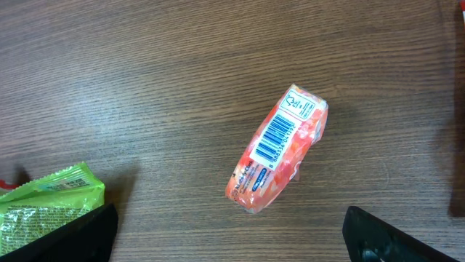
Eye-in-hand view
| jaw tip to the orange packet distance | 0.05 metres |
